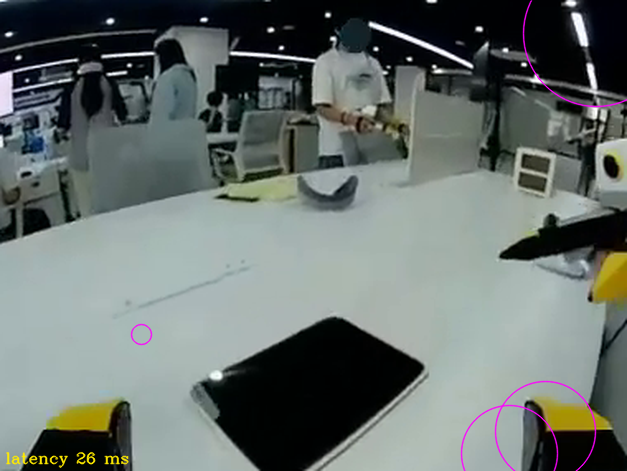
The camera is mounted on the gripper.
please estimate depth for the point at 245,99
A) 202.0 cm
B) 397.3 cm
B) 397.3 cm
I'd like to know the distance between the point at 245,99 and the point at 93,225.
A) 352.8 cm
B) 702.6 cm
A) 352.8 cm
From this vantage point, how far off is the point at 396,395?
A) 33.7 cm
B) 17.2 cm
A) 33.7 cm
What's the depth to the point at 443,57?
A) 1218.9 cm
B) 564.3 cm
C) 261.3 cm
B) 564.3 cm
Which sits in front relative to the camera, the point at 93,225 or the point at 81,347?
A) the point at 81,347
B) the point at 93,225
A) the point at 81,347
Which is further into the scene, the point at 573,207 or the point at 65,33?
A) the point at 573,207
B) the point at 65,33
B) the point at 65,33
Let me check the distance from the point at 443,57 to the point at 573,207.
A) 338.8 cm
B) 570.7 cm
B) 570.7 cm
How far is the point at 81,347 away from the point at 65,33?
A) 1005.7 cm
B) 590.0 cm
B) 590.0 cm
